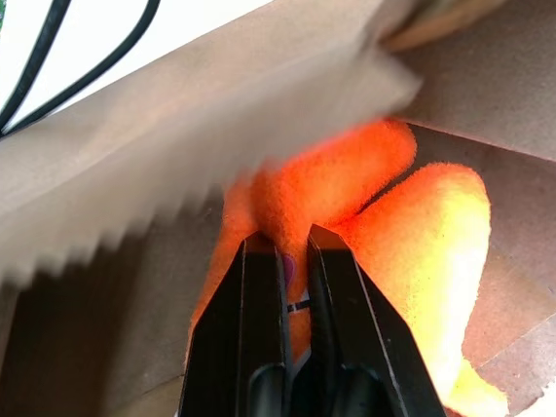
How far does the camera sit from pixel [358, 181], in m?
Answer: 0.106 m.
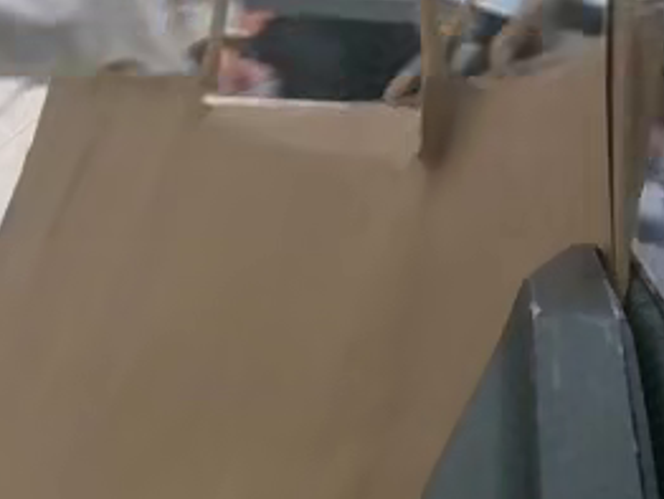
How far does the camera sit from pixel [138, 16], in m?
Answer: 1.081 m.
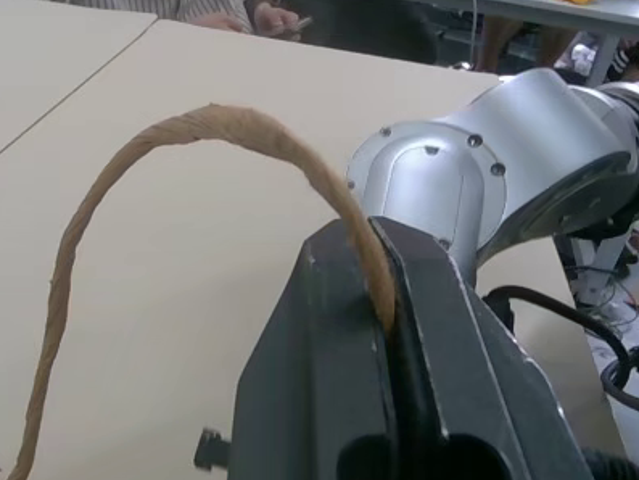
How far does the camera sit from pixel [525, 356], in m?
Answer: 0.068 m.
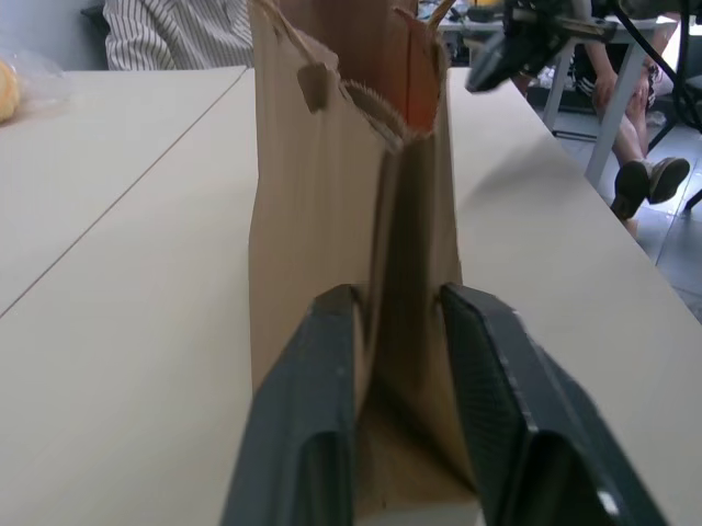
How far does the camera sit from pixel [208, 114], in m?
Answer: 0.514 m.
